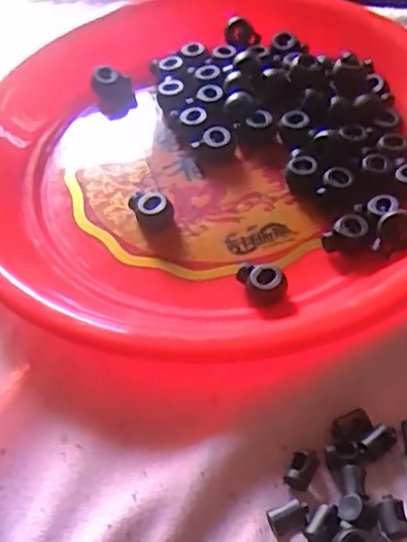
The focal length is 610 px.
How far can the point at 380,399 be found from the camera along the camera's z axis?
231mm

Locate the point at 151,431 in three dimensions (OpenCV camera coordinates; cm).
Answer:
(-2.0, 6.2, 23.2)

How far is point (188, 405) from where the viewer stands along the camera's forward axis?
0.23 metres

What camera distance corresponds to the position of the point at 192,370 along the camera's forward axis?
0.23 m

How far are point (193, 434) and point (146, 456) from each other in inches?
0.77

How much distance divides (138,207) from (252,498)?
0.15 metres

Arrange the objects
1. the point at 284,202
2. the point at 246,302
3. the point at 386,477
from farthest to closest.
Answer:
the point at 284,202
the point at 246,302
the point at 386,477

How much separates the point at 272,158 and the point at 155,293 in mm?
99

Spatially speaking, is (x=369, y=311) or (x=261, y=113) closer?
(x=369, y=311)

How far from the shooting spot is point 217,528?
0.21 meters

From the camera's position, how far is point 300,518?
8.24 inches

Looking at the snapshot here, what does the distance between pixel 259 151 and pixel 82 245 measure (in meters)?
0.10

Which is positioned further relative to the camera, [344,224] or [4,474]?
[344,224]

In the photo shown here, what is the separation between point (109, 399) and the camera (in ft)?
0.78

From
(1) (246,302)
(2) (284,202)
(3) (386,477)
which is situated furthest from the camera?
(2) (284,202)

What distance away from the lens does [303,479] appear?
0.22 meters

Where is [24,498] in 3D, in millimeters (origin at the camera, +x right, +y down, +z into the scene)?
(-67, 85, 226)

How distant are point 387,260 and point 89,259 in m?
0.14

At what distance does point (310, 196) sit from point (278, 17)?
5.15 inches

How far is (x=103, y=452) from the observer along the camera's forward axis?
23.3cm

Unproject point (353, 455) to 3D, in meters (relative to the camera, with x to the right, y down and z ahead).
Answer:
(0.056, 0.069, 0.219)

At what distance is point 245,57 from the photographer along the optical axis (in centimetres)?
36.0

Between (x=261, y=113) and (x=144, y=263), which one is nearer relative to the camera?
(x=144, y=263)
